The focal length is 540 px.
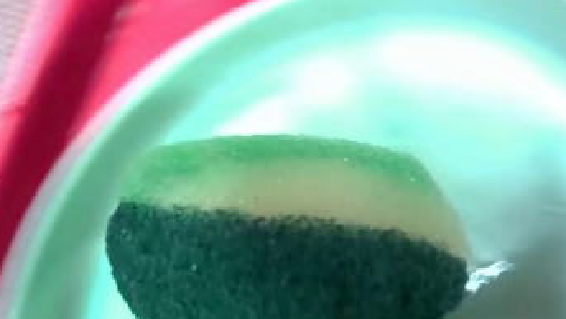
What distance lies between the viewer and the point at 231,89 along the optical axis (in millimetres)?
134

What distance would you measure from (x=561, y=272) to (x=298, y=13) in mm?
102

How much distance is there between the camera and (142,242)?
0.235 ft

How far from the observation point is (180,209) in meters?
0.071

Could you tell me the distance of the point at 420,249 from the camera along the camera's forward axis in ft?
0.237

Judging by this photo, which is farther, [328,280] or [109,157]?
[109,157]

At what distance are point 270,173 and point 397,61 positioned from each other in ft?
0.249

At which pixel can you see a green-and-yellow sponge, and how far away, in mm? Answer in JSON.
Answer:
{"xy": [290, 277], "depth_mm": 69}

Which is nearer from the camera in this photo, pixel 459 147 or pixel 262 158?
pixel 262 158

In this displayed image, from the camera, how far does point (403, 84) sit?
0.140 meters

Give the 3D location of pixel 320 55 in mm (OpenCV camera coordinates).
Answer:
(9, -26, 136)

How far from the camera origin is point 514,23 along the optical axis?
0.468ft

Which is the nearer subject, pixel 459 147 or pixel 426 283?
pixel 426 283

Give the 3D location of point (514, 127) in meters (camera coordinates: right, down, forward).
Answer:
(0.061, -0.008, 0.145)

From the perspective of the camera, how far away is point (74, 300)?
0.131 m

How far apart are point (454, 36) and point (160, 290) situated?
0.342 ft

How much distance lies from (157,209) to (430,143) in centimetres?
9.0

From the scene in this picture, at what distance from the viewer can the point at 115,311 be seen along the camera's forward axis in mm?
132
